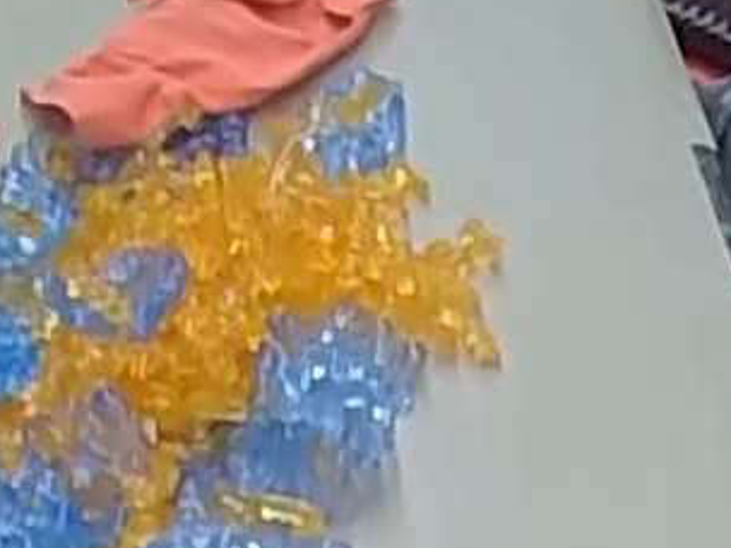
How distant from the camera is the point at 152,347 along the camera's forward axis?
36.6 centimetres

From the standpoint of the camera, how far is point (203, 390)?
36.2cm

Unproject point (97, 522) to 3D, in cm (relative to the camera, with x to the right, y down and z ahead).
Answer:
(-5.8, 5.3, 34.4)

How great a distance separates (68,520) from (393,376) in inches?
3.35

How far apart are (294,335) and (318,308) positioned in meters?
0.01

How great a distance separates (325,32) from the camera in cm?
46.0

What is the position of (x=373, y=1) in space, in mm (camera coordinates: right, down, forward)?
(2, -79, 456)

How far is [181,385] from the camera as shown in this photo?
0.37m

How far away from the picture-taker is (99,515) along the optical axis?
34.4 centimetres

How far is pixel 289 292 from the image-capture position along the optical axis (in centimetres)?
38.4

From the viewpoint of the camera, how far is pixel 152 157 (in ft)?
1.40

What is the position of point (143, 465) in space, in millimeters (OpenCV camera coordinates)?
(-48, 41, 344)

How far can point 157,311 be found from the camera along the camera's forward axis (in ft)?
1.21

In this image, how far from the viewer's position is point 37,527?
0.33 metres
